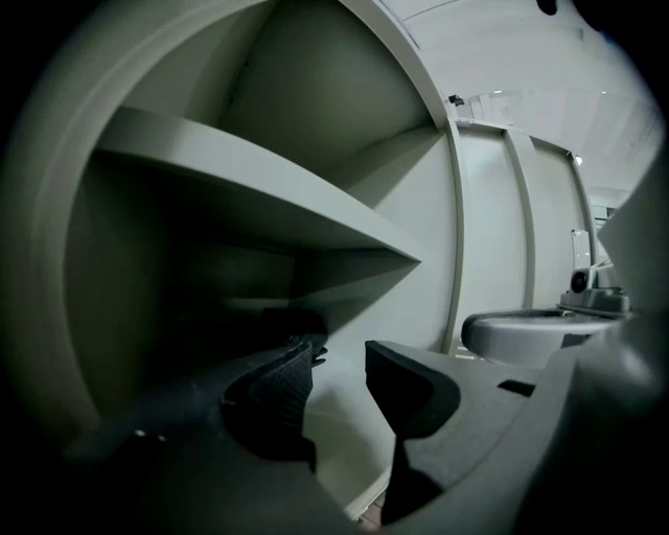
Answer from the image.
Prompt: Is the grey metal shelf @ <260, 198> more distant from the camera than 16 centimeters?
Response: no

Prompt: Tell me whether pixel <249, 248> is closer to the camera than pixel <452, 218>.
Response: no

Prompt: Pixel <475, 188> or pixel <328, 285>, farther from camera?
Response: pixel <328, 285>

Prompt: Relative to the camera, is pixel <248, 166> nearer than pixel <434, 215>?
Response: yes

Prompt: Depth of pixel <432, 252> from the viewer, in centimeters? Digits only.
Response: 19.5

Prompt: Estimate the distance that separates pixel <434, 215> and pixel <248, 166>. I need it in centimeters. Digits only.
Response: 22.9

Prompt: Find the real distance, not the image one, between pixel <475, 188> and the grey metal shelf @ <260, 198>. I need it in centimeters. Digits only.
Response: 25.1

